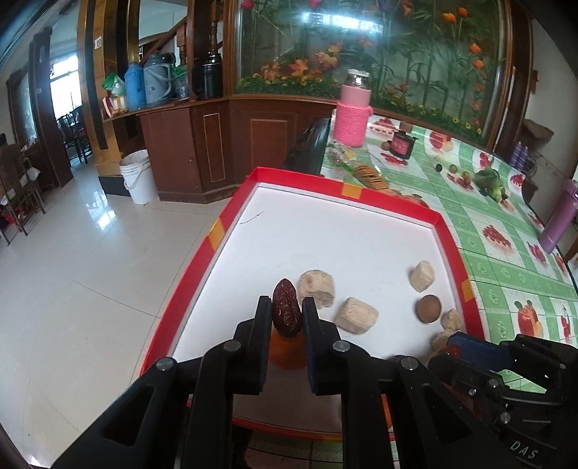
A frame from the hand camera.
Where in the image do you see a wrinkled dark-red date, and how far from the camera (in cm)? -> <286, 313>, 11.3 cm
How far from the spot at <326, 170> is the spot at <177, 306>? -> about 32.4 cm
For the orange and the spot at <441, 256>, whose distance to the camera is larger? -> the spot at <441, 256>
